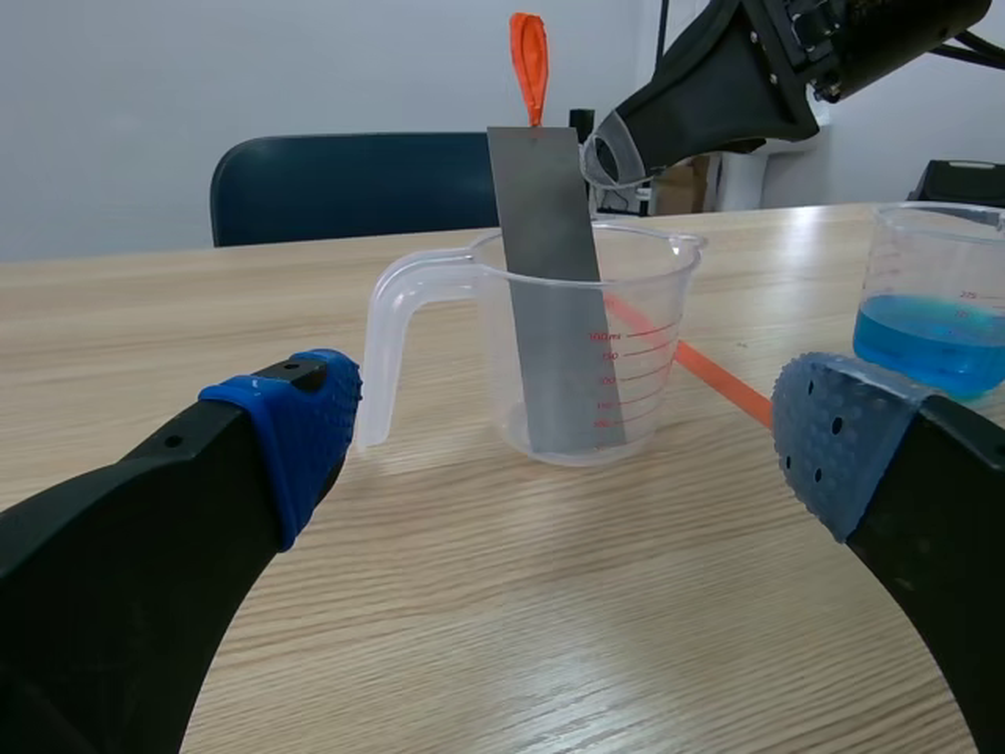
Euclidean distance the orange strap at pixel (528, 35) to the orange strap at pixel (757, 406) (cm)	21.6
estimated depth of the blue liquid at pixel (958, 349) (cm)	30.6
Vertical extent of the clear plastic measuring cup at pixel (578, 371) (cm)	8.7
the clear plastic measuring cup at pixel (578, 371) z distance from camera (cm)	22.9
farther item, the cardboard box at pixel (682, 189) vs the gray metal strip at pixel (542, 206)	cardboard box
